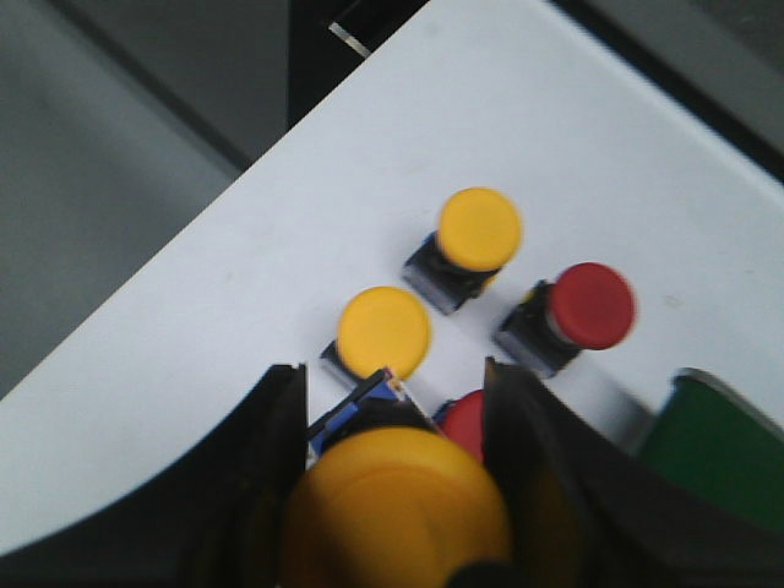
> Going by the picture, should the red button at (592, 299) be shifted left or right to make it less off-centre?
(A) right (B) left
(B)
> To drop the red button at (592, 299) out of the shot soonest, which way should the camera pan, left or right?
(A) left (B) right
(A)
